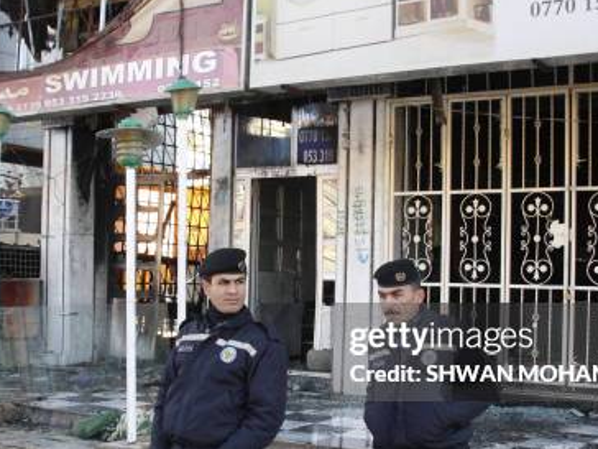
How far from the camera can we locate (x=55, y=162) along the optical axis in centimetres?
1333

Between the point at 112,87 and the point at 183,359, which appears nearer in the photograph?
the point at 183,359

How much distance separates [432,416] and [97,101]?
8.24 metres

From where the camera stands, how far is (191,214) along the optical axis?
46.6 feet

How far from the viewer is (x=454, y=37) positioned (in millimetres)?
8543

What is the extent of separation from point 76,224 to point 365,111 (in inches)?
200

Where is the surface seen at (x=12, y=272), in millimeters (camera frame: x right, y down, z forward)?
(-4334, 720, 13796)

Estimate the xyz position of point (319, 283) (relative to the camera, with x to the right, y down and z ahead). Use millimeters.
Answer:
(233, 680, 10691)

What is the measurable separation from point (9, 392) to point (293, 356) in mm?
3759

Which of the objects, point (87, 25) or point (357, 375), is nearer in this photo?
point (357, 375)

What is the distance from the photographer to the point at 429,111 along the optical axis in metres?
10.1

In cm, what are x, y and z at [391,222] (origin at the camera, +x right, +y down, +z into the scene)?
(99, -2, 1005)

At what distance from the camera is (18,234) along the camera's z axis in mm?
15709

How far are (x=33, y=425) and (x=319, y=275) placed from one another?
3606 mm

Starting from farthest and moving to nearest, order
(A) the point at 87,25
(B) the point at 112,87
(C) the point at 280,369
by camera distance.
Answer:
(A) the point at 87,25 → (B) the point at 112,87 → (C) the point at 280,369

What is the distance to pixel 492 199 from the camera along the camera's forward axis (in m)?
9.73

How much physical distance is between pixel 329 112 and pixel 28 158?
40.8 feet

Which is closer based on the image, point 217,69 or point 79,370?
point 217,69

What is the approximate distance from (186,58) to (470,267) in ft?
12.7

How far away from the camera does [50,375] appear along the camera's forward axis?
37.8 ft

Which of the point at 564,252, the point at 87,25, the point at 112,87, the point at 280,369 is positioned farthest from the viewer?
the point at 87,25

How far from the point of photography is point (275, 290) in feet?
39.7

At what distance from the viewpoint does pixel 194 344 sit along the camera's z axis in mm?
3934
